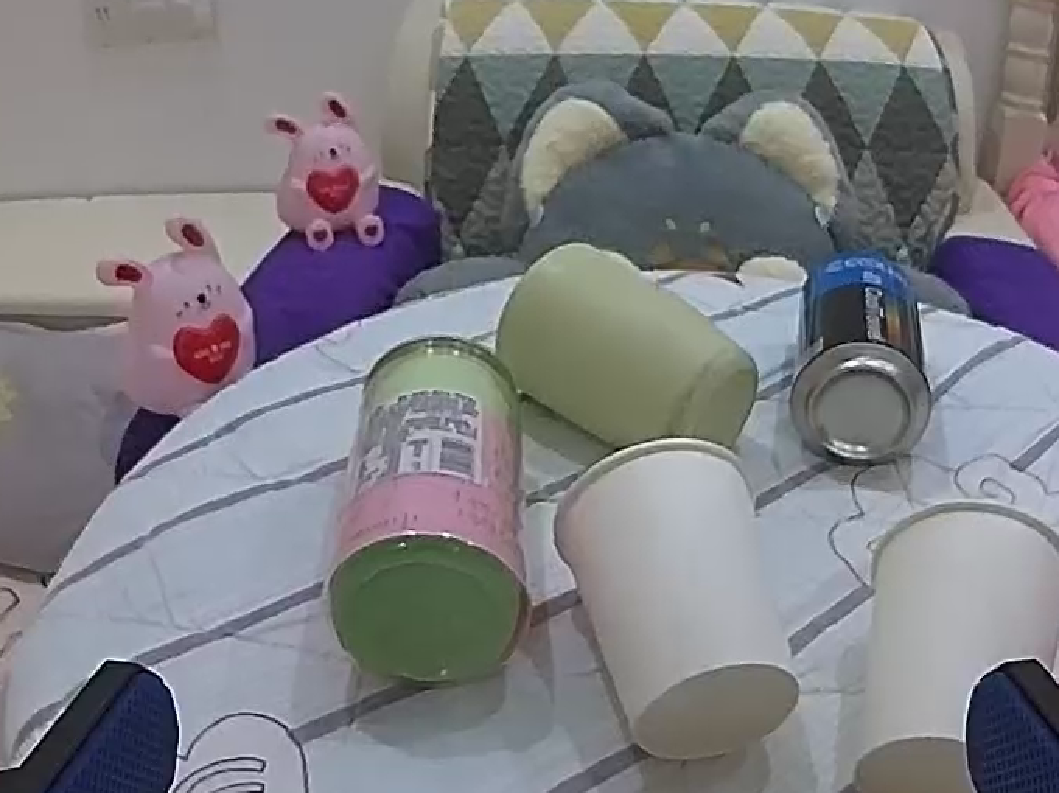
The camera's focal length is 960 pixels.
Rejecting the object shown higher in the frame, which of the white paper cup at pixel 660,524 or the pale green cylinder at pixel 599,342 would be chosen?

the white paper cup

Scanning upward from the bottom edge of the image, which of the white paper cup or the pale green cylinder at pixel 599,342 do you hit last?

the pale green cylinder

